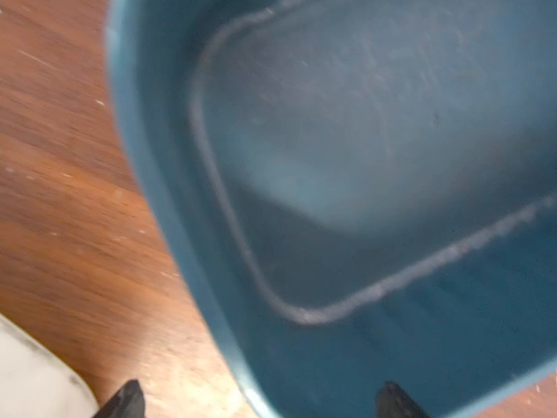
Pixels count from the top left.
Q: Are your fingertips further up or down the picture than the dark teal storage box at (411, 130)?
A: The fingertips are further down in the picture.
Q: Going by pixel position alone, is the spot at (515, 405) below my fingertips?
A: Yes.
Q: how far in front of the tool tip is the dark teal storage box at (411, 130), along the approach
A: Roughly 8.6 cm ahead of the tips.
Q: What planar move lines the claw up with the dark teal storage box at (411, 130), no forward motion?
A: You'd go 7.6 cm to the right and 4.9 cm up.
